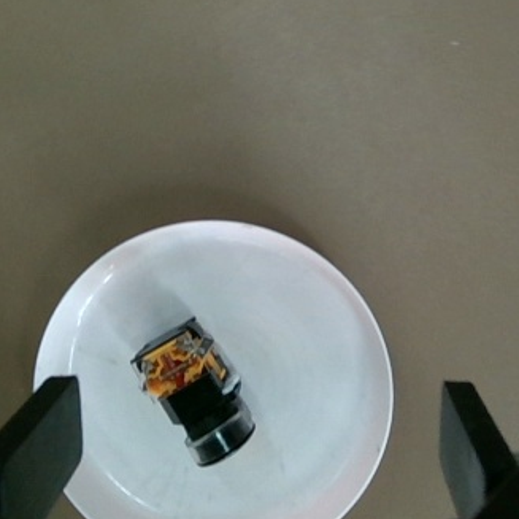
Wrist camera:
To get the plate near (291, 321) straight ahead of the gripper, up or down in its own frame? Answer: It's down in the gripper's frame.
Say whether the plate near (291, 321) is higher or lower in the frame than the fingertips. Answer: In the frame, the plate near (291, 321) appears higher than the fingertips.
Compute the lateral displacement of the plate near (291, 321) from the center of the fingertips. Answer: Roughly 0.4 centimeters right for the plate.
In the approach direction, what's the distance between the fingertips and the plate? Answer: Estimated 16.1 centimeters.
